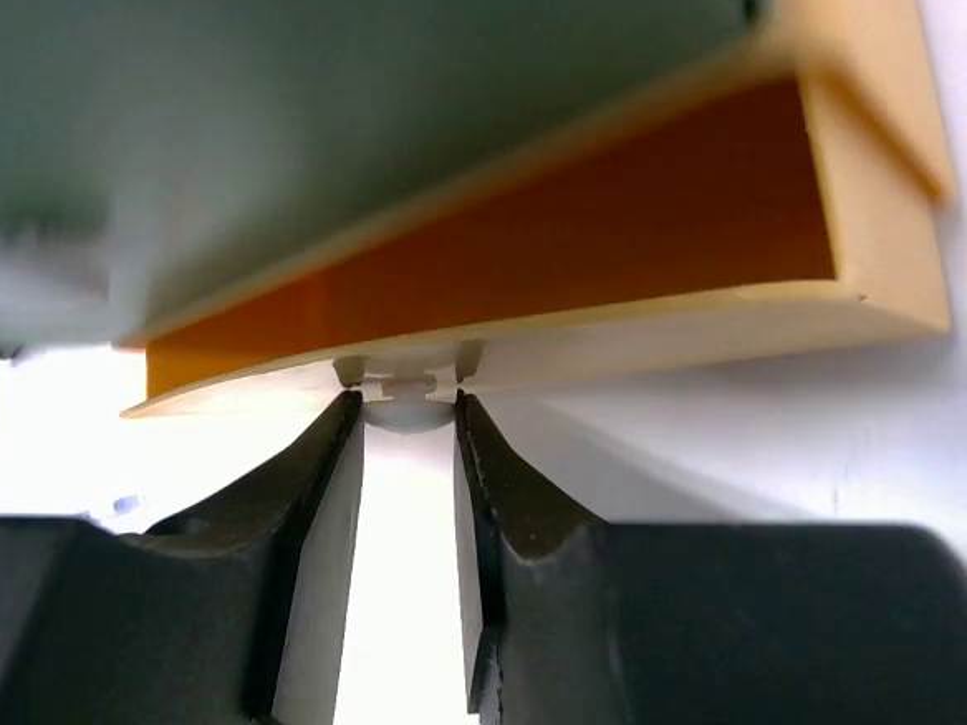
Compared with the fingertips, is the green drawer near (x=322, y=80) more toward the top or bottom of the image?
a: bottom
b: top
b
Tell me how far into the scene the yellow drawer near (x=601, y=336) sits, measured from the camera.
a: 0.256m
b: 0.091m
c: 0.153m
b
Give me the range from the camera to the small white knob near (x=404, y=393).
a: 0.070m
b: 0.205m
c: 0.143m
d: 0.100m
c
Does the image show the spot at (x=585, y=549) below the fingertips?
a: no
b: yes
b
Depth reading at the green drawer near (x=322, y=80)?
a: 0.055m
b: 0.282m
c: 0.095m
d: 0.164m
a
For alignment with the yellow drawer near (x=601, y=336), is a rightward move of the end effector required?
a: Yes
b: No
a
